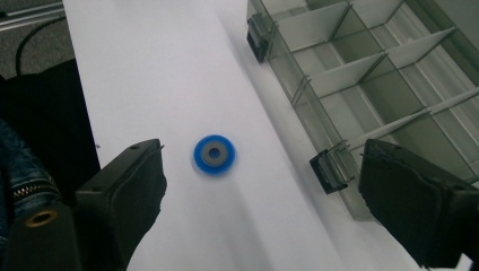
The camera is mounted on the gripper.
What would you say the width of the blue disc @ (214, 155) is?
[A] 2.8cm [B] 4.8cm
[A] 2.8cm
